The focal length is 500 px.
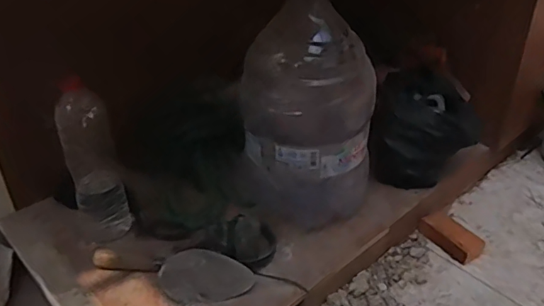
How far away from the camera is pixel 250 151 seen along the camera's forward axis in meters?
0.94

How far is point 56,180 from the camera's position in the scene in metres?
1.05

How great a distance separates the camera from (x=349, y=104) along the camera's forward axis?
2.822 feet

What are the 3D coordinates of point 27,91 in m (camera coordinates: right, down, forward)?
(-0.481, -0.122, 0.981)

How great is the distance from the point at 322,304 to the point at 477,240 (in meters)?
0.35

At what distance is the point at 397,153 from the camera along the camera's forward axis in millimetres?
1012

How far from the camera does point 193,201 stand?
1033 millimetres

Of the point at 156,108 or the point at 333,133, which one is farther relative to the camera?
the point at 156,108

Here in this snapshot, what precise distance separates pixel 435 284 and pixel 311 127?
39.1cm

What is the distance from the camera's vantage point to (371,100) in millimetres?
882

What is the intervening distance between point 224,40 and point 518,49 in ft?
2.20

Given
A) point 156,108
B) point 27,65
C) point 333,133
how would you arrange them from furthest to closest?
point 156,108
point 27,65
point 333,133

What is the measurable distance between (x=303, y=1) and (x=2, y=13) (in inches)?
21.96

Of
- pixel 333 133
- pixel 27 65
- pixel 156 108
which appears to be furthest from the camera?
pixel 156 108

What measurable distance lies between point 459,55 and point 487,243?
17.06 inches

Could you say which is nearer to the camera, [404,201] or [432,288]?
[432,288]

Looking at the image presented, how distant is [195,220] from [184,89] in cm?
33.8

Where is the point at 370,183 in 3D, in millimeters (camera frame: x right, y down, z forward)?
(204, 62, 1032)

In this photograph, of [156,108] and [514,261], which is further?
[156,108]

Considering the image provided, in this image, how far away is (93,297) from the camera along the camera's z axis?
2.739 feet

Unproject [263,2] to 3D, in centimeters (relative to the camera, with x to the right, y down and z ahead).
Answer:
(-1.9, -34.7, 115.2)

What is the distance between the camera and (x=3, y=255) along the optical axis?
934 mm

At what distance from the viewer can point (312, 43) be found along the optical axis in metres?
0.80
